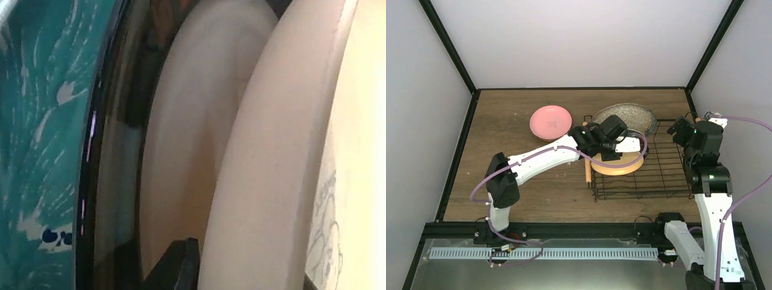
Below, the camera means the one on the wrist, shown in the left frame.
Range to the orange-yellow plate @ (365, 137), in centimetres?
18.3 cm
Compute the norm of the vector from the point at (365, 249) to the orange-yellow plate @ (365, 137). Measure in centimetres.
5.0 cm
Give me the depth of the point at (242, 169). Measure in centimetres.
7.4 cm
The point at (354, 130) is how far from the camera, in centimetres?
17.6 cm
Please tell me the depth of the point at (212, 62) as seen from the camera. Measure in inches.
5.8 in
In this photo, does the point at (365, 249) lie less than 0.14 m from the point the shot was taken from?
No
